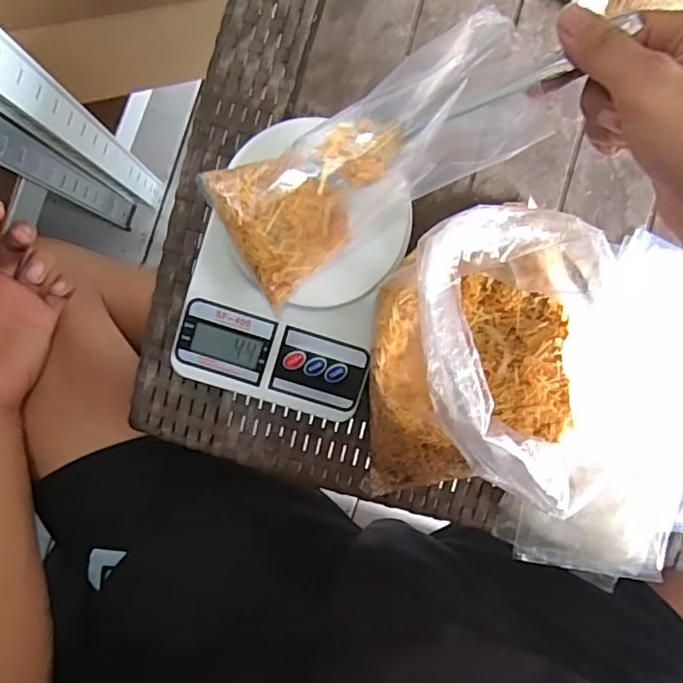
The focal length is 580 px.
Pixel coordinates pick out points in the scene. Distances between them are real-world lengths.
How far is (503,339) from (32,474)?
1.142 feet

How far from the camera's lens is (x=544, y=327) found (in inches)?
14.91

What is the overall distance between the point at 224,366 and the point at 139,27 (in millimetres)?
351

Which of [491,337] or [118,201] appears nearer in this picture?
[491,337]

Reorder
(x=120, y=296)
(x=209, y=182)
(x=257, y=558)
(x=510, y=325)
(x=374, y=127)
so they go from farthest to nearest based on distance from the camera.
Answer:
1. (x=120, y=296)
2. (x=257, y=558)
3. (x=510, y=325)
4. (x=209, y=182)
5. (x=374, y=127)

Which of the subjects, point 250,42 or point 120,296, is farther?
point 120,296

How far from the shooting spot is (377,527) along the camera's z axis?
479mm

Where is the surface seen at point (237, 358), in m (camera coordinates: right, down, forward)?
(-0.069, 0.011, 0.386)

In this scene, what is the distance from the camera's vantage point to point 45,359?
0.439 m

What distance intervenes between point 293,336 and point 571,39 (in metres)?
0.226

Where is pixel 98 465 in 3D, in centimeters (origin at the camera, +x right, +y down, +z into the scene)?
(-18.3, 9.4, 43.7)

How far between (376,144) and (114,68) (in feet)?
1.127

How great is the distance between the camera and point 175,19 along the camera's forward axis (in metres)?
0.546

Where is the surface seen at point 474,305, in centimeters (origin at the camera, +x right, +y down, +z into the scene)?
(8.8, -2.4, 38.3)

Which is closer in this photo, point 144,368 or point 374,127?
point 374,127

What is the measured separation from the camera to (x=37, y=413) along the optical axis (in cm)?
43.3

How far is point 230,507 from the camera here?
1.499 feet

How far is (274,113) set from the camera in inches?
15.51

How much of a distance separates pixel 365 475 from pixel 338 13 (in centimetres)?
31.6

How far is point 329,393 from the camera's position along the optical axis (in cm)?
39.0

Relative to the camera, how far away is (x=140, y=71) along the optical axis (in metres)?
0.548

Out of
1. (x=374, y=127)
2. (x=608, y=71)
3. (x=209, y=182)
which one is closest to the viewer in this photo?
(x=608, y=71)

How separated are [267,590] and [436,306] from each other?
9.99 inches
